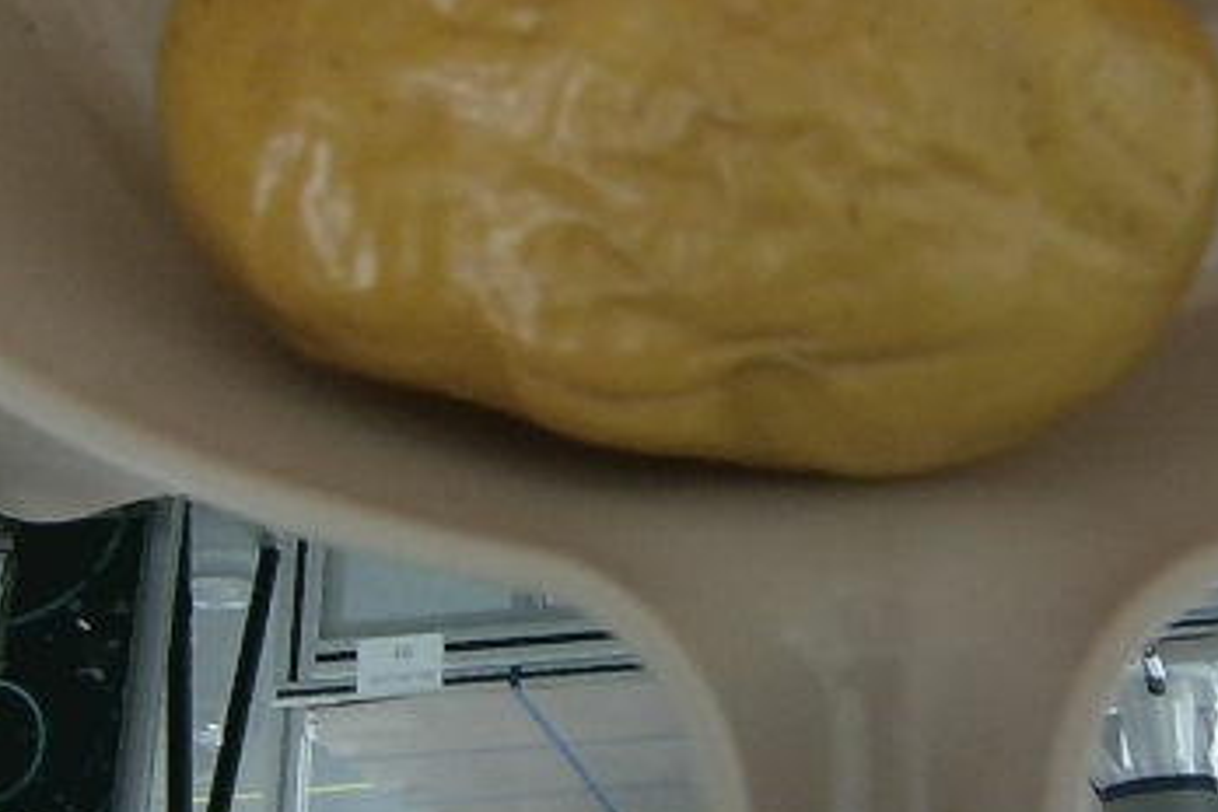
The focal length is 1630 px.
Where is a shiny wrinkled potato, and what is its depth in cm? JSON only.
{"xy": [680, 127], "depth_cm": 11.1}
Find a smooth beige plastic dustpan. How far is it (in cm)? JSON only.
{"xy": [897, 775], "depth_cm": 9.9}
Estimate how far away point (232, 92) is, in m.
0.120
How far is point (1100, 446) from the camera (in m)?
0.128
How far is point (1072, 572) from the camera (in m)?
0.107
